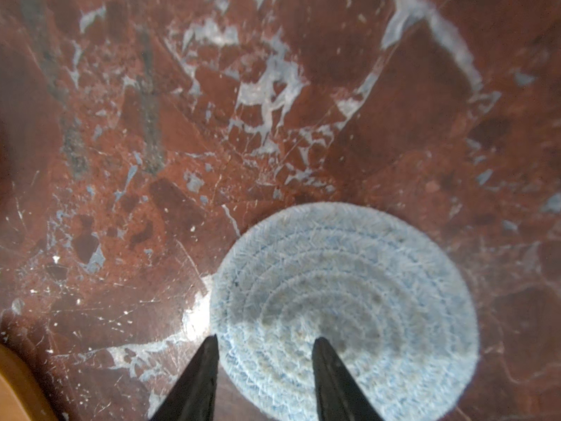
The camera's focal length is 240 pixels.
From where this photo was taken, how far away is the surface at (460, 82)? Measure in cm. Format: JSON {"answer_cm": 8}
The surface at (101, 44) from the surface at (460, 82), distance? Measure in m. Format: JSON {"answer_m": 0.13}
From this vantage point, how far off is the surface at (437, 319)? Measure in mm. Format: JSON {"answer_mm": 96}
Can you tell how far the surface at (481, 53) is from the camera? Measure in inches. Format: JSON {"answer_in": 3}
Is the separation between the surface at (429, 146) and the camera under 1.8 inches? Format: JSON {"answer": false}
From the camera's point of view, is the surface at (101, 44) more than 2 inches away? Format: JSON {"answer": true}
